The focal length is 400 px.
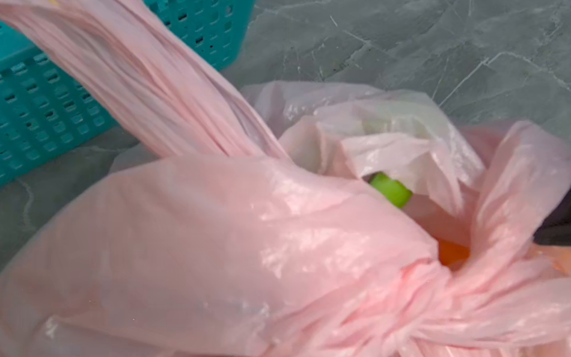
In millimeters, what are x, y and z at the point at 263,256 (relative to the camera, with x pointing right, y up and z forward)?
(-5, -16, 88)

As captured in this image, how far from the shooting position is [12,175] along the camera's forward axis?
9.73 inches

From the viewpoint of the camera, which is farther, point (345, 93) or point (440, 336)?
point (345, 93)

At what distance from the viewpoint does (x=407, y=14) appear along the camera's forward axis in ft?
1.17

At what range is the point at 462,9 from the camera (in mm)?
364

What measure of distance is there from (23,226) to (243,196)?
0.702ft

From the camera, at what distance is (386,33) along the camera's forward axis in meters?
0.34

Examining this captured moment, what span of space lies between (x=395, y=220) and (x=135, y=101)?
7.2 centimetres

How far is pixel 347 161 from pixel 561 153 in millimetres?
61

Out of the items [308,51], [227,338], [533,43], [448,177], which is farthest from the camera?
[533,43]

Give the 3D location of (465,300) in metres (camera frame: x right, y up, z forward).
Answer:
(0.047, -0.030, 0.102)

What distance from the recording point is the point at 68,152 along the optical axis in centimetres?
26.9

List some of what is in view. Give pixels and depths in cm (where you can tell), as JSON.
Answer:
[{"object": "plastic bag", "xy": [125, 354]}, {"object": "knot", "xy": [404, 327], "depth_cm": 9.3}]

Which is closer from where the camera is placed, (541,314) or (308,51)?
(541,314)

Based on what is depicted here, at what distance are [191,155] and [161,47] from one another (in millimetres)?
31

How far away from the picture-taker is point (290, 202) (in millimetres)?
91

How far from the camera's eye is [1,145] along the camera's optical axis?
219 mm

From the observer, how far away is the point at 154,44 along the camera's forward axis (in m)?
0.11
